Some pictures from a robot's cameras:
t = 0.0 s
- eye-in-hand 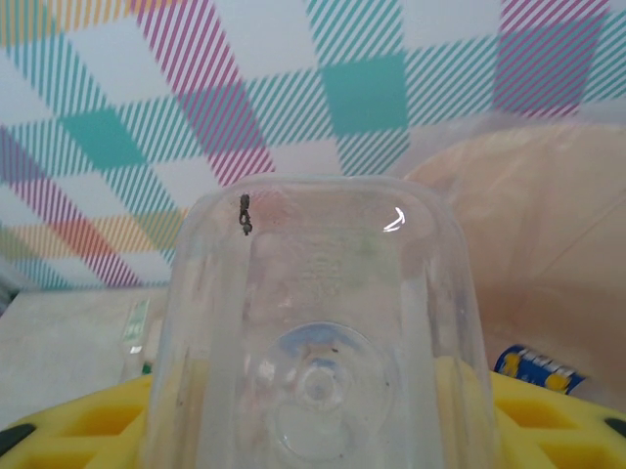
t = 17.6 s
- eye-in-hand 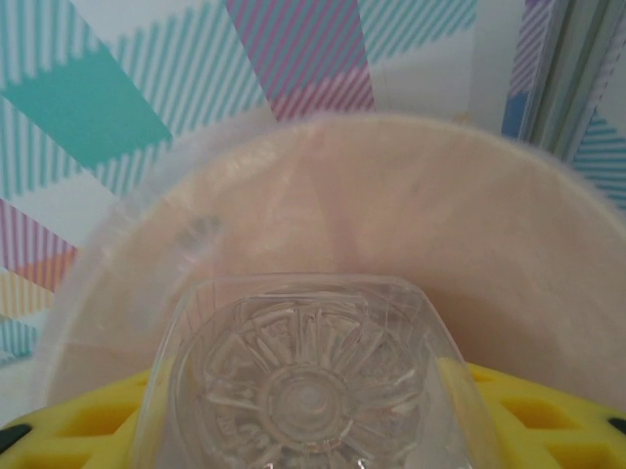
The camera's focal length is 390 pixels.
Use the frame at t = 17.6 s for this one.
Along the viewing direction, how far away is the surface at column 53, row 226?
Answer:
391 millimeters
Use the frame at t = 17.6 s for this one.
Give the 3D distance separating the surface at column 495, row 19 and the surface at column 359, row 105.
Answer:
123 millimeters
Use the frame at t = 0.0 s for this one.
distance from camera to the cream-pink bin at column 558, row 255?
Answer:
394 millimeters
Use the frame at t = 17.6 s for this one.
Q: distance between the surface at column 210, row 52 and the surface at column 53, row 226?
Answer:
254 millimeters
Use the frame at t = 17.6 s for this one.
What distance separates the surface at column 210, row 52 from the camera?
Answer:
279 millimeters
